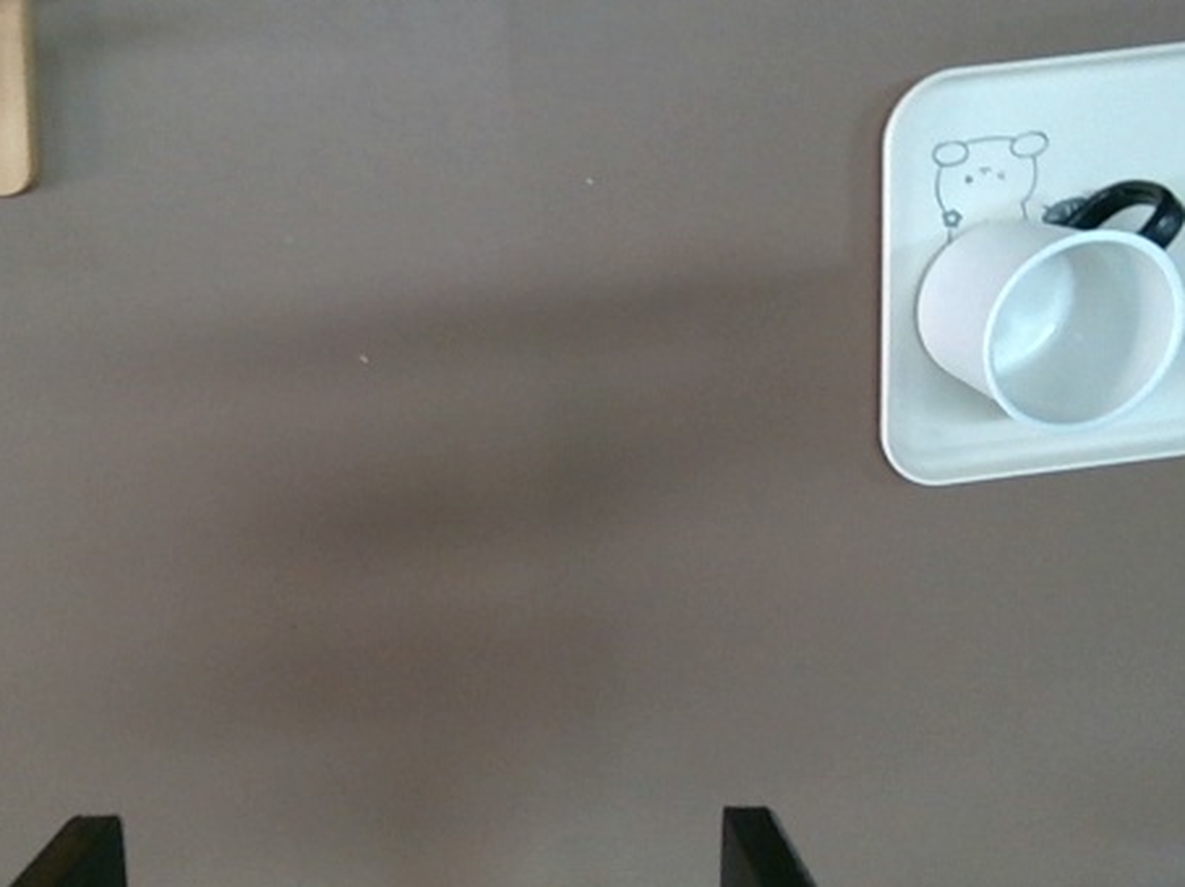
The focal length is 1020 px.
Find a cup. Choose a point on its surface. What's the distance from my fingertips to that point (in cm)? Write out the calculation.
Where the fingertips would meet: at (430, 834), depth ≈ 16.4 cm
Cup: at (1050, 316), depth ≈ 54.3 cm
Ahead = object depth − fingertip depth = 54.3 − 16.4 = 37.9 cm
Right of the fingertips ≈ 31.1 cm
Down from the fingertips ≈ -13.5 cm
Total distance = √(ahead² + right² + down²) = √(37.9² + 31.1² + (-13.5)²) = 50.9 cm
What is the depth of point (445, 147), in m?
0.498
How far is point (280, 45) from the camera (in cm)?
47.9
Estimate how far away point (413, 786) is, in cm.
61.9
